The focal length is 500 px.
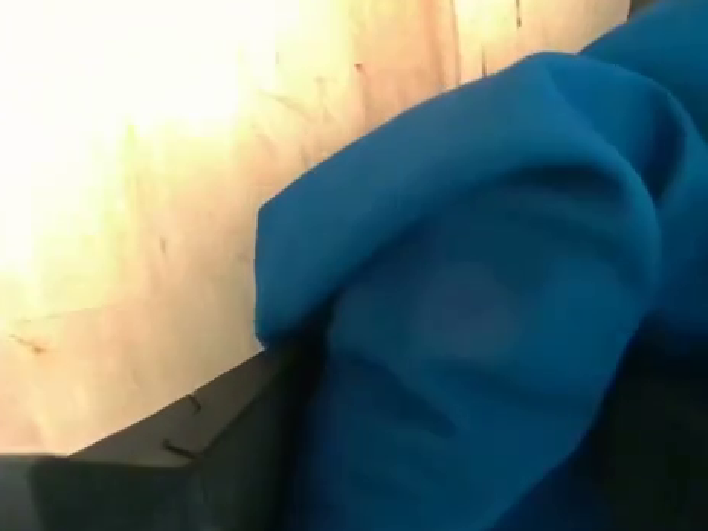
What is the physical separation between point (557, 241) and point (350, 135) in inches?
1.44

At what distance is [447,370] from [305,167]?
0.127ft

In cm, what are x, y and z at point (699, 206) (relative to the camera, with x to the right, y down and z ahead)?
(5.5, -0.9, 7.4)

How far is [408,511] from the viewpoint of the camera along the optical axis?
79 mm

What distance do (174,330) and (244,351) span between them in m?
0.012

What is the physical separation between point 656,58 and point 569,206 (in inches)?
1.33

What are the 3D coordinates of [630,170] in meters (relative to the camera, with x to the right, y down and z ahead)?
(0.039, -0.014, 0.067)

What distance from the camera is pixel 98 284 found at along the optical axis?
7.4 cm

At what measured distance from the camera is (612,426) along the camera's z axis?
81 millimetres

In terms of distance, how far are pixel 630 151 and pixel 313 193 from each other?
0.051 meters

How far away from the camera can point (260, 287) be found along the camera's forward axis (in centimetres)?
8.3

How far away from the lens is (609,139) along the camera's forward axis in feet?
0.240

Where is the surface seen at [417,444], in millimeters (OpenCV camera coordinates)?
(10, 28, 78)

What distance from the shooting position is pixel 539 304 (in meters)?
0.071

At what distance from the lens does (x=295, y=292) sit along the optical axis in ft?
0.268

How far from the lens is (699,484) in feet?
0.200

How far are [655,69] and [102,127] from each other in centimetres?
8.7

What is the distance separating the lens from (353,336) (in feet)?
0.269
